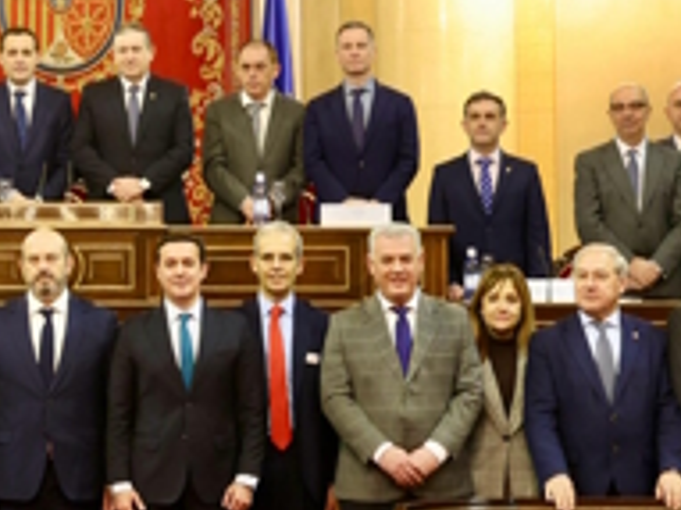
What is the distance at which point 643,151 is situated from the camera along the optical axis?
304 inches

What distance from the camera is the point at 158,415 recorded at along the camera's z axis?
6.00 m

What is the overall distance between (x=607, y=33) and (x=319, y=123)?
3.65 meters

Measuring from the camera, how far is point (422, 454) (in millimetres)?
5831

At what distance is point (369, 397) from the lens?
5954 millimetres

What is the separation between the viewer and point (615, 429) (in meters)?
5.99

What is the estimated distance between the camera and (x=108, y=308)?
6330 mm

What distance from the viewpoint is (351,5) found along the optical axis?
11218 millimetres

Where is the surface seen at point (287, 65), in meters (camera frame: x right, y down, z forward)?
(-0.24, -0.85, 10.32)

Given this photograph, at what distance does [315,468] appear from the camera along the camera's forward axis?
6.19 m

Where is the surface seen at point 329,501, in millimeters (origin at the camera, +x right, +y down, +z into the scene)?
(-33, 662, 6249)

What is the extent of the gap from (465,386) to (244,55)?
201 centimetres

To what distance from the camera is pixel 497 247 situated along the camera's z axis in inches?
299

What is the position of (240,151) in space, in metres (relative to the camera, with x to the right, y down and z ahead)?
(-0.33, -0.34, 7.59)
